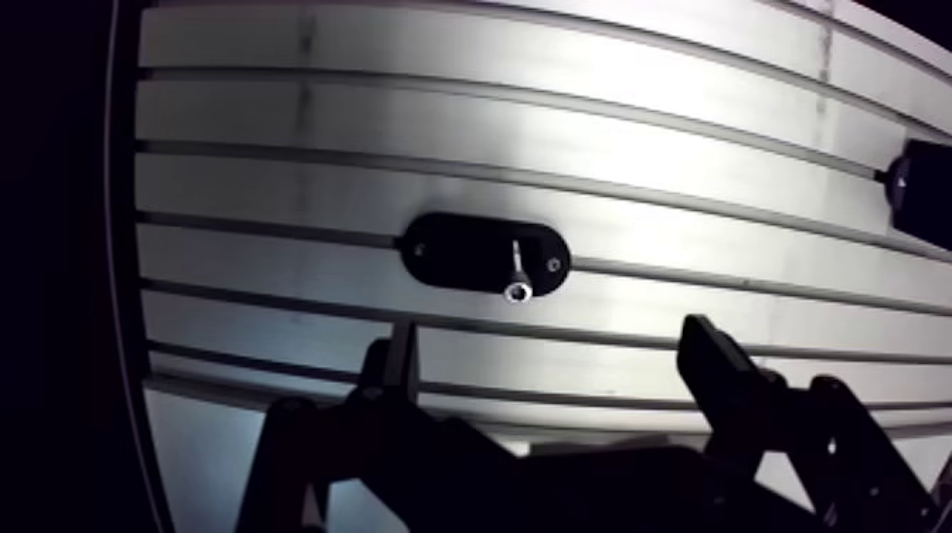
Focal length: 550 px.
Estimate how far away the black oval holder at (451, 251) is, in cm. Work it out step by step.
Real size ≈ 4.4 cm
Edges: (478, 290), (487, 217)
Size in the image = sqrt((487 - 478)^2 + (290 - 217)^2) = 74 px
Depth = focal length * real size / size in the image = 550 * 4.4 / 74 = 32.7 cm
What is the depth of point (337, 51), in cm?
30.2
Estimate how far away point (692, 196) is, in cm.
32.7
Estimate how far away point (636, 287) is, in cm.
34.6
